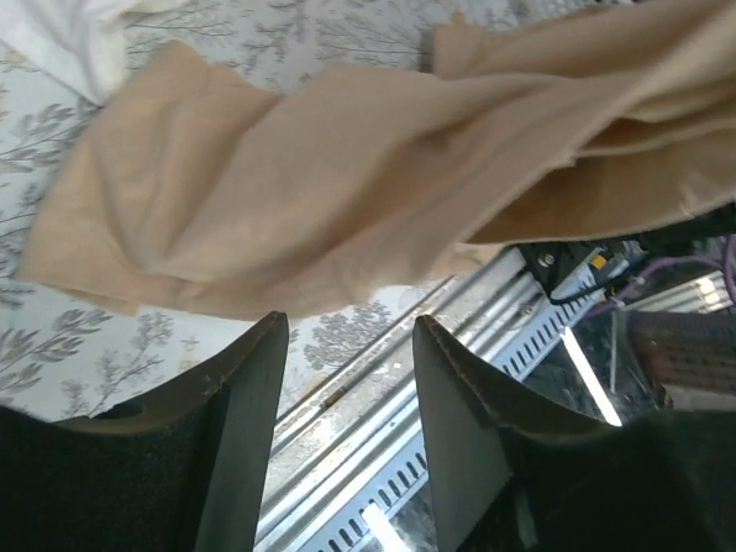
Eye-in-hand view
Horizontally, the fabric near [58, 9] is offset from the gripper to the left.
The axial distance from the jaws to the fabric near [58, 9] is 24 cm.
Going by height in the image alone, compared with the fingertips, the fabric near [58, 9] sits higher.
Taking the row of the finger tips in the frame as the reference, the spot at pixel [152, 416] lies below it.
